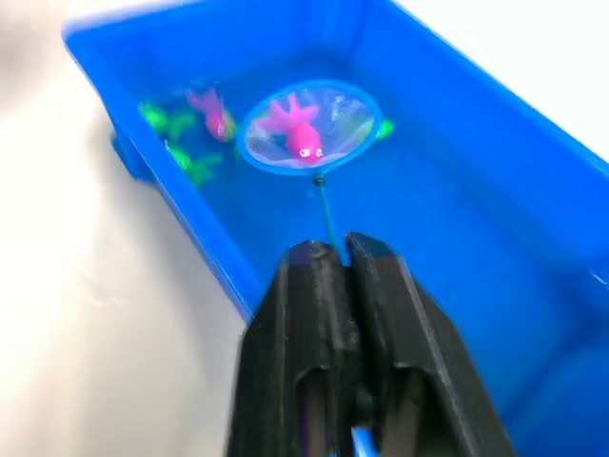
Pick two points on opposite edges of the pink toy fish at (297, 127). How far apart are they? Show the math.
True size ≈ 2.5 cm
Edges: (286, 142), (315, 107)
Apparent size = √((315 − 286)² + (142 − 107)²) = 45 px
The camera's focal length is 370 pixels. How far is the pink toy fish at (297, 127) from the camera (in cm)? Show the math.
Distance from the camera = focal length × true size / apparent size = 370 × 2.5 / 45 = 20.6 cm
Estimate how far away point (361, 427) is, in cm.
6.3
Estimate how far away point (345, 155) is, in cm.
19.0
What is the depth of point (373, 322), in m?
0.062
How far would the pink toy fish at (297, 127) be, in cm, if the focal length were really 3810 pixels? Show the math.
Distance from the camera = focal length × true size / apparent size = 3810 × 2.5 / 45 = 211.7 cm
